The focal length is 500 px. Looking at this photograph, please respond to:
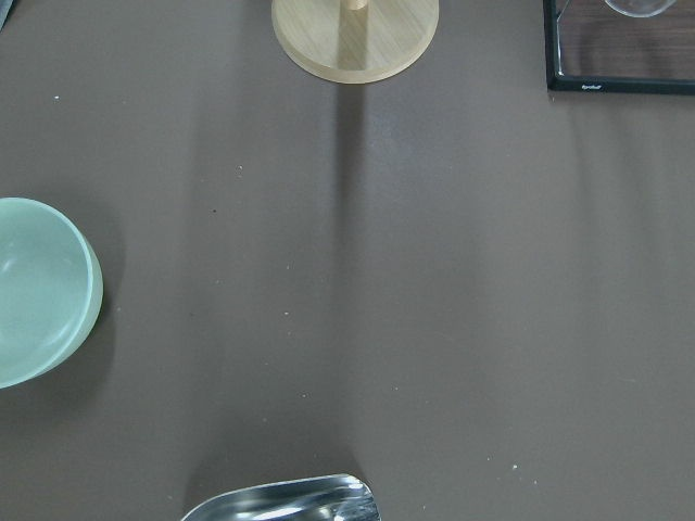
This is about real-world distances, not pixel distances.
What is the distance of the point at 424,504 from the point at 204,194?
0.297 meters

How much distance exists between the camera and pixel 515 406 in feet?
1.239

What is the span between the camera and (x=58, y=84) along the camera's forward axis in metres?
0.451

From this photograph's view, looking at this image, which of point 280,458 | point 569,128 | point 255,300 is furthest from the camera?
point 569,128

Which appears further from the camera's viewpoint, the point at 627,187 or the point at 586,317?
the point at 627,187

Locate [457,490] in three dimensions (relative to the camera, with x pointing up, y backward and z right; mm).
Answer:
(-168, -365, 79)

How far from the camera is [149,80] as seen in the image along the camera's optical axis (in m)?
0.450

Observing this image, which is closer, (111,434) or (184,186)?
(111,434)

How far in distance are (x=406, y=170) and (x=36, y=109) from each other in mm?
333

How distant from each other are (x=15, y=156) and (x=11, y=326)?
0.149 m

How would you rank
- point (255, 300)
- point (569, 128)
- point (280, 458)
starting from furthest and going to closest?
point (569, 128)
point (255, 300)
point (280, 458)

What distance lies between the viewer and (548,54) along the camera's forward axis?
0.443 metres

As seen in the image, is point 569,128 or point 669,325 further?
point 569,128

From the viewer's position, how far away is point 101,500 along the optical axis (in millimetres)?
367

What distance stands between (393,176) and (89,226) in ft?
0.845

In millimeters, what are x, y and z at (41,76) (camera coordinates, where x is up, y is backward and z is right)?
(165, -453, -278)

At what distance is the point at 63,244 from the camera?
1.302 ft

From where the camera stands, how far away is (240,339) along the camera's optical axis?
15.49 inches

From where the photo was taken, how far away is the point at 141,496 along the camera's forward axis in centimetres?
36.7

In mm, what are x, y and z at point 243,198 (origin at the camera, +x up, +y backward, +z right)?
(51, -422, -88)

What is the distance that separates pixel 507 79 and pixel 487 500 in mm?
346

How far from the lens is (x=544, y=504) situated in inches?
14.22

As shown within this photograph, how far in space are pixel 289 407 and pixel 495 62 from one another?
34.5 centimetres
